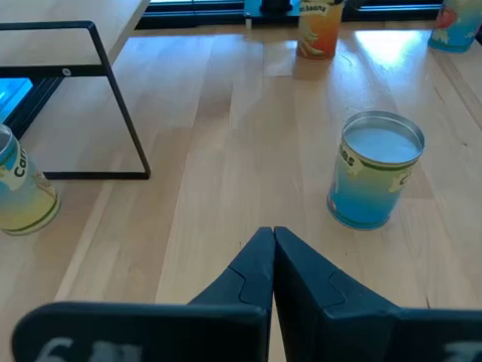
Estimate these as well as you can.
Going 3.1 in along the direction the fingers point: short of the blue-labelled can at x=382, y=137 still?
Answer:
Yes.
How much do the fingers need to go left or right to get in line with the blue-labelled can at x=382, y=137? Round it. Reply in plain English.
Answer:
I'd say 4 in right.
